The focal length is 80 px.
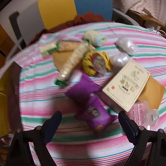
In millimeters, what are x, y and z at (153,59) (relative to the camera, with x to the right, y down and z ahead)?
(232, -88, 175)

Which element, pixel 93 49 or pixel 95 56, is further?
pixel 93 49

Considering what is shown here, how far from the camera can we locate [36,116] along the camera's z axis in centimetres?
16.3

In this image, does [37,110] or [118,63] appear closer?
[118,63]

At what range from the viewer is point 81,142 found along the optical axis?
124 millimetres

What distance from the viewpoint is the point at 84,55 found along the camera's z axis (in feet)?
0.48

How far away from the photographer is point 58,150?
121 millimetres

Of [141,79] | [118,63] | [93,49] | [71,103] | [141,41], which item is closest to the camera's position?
[141,79]

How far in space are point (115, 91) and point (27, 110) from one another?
0.23 metres

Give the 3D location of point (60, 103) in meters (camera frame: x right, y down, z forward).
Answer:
(-0.052, 0.046, 0.168)

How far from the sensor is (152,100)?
0.336 ft

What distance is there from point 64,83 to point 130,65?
0.13 meters

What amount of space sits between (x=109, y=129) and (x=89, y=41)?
0.23 meters

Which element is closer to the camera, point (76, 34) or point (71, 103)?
point (71, 103)

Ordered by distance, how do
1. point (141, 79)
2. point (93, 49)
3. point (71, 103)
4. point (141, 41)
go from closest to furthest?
point (141, 79) < point (71, 103) < point (93, 49) < point (141, 41)

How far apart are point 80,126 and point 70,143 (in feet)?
0.15

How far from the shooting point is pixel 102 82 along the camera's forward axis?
17.3 centimetres

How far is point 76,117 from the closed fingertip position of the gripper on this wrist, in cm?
4.2

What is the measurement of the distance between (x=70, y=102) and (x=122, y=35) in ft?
0.98

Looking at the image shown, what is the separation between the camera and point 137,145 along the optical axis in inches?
1.45

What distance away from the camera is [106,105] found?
148mm

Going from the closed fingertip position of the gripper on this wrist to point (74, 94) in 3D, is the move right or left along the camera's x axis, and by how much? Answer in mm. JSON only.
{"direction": "left", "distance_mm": 28}

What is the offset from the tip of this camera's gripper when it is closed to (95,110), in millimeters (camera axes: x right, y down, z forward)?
(10, 0, 5)

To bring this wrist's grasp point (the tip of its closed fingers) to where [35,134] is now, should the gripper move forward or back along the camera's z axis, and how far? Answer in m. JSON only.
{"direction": "back", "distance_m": 0.070}

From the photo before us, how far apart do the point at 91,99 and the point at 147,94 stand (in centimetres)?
10.9

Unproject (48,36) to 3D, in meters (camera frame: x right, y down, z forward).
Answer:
(-0.171, -0.231, 0.311)

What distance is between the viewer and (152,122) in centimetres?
7.4
